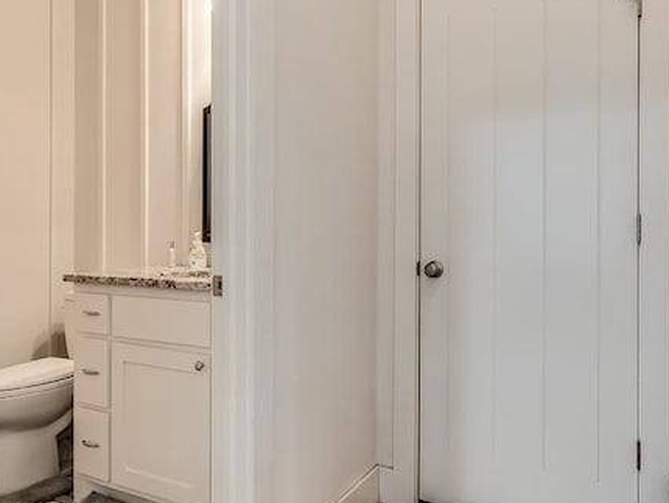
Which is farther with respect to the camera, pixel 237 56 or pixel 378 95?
pixel 378 95

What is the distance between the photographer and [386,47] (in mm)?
1991

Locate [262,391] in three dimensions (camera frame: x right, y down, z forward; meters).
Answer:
(-0.19, 0.37, 1.35)

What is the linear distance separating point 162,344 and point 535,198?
1.37 meters

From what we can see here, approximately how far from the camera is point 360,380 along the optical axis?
1.87 m

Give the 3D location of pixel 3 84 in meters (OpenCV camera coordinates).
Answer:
(-1.60, -0.81, 2.59)

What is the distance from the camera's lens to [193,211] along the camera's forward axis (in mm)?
2505

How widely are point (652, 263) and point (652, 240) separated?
2.9 inches

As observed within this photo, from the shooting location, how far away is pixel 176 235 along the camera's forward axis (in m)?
2.55

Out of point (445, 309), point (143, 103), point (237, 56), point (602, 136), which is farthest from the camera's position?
point (143, 103)

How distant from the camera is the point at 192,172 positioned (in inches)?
98.5

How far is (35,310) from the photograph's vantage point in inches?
107

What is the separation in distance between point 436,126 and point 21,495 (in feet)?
7.11

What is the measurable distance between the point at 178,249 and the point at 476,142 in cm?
154

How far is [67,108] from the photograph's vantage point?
2.87m

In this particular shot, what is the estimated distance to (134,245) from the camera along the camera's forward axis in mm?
2668

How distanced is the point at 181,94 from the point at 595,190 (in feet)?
6.44

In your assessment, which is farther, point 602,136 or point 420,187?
point 420,187

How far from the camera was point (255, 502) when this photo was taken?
1324 mm

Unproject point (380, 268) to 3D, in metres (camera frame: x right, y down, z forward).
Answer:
(0.19, 0.07, 2.00)

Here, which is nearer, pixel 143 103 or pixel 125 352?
pixel 125 352

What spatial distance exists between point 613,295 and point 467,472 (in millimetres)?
853

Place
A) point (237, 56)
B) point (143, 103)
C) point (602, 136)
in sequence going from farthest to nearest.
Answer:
point (143, 103), point (602, 136), point (237, 56)
